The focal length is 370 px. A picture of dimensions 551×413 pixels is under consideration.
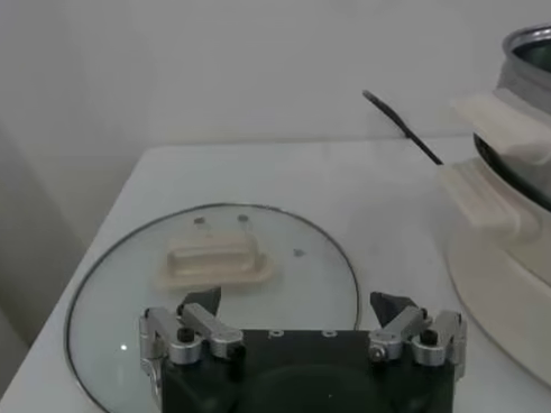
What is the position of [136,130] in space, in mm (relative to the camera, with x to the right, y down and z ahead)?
(-228, -124, 606)

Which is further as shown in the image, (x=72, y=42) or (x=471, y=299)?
(x=72, y=42)

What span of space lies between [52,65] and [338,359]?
599mm

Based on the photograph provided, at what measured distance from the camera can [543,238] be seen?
9.65 inches

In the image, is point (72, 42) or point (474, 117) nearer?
point (474, 117)

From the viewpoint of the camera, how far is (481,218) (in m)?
0.254

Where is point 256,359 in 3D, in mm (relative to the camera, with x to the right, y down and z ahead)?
(-8, 61, 146)

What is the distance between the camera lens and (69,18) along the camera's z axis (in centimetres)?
51.1

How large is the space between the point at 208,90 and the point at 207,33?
3.24 inches

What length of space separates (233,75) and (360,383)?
0.515 m

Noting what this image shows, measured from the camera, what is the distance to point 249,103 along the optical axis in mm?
588

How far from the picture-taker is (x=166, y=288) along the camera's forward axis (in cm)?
36.6

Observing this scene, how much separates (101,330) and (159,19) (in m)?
0.417

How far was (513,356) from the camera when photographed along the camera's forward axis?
295 millimetres

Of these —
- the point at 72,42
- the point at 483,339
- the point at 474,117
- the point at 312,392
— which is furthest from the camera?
the point at 72,42

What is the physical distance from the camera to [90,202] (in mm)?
676

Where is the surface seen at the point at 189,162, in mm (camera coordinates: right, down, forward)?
(-135, -69, 578)

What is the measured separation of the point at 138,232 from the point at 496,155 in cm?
37.3

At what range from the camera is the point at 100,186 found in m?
0.659

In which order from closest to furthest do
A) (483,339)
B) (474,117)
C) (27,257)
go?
(474,117) → (483,339) → (27,257)

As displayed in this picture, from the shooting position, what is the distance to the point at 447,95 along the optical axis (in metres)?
0.595

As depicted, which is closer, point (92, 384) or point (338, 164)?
point (92, 384)

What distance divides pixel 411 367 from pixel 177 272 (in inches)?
9.69
